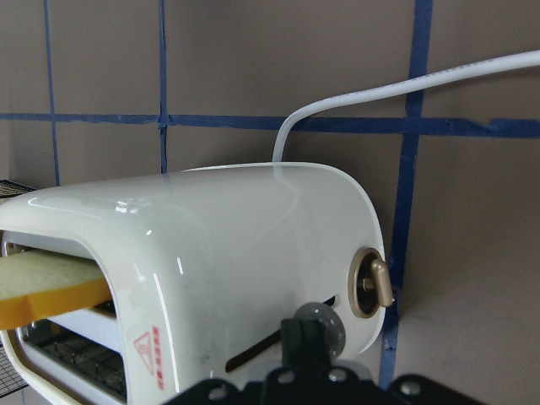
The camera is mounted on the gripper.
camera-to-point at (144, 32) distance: 0.380 m.
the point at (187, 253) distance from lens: 0.147 m.
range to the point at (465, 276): 0.226 m.
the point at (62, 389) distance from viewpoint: 0.222 m.
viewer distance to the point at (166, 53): 0.364 m.
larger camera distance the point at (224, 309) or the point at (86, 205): The point at (86, 205).
